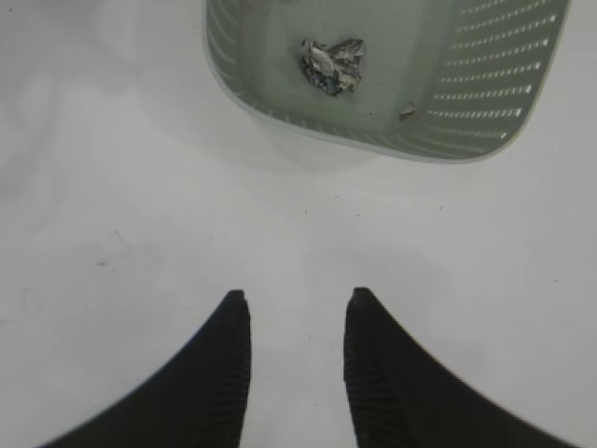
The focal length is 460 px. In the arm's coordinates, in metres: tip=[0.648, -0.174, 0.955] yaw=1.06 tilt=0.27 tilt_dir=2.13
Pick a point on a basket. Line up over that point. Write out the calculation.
Basket: pixel (469, 61)
Where the gripper would land: (255, 196)
Gap right in the picture ≈ 0.122 m
Gap up in the picture ≈ 0.079 m
Picture right, in the arm's axes = (cos(yaw), sin(yaw)) = (cos(1.06), sin(1.06)) = (0.489, 0.872)
Picture up, in the arm's axes = (-sin(yaw), cos(yaw)) = (-0.872, 0.489)
Move = gap right · picture right + gap up · picture up = 0.122 · (0.489, 0.872) + 0.079 · (-0.872, 0.489) = (-0.009, 0.145) m
Goal = tip + move = (0.648, -0.174) + (-0.009, 0.145) = (0.639, -0.029) m
Distance to move = √((-0.009)² + 0.145²) = 0.145 m
Lined up before moving (within 0.02 m)? 0.145 ≥ 0.02, so no
